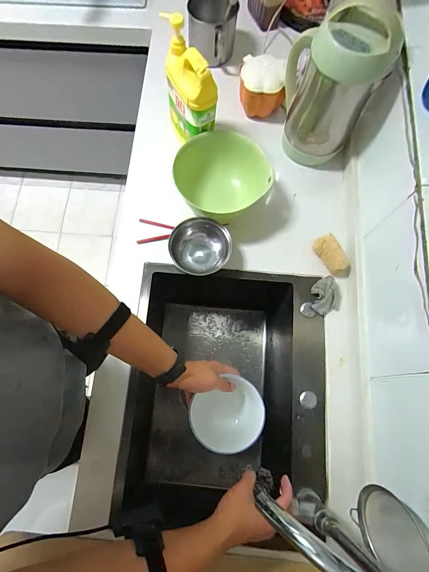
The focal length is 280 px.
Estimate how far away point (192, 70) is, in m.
0.61
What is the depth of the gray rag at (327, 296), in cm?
66.3
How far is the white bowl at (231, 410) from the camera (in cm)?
51.5
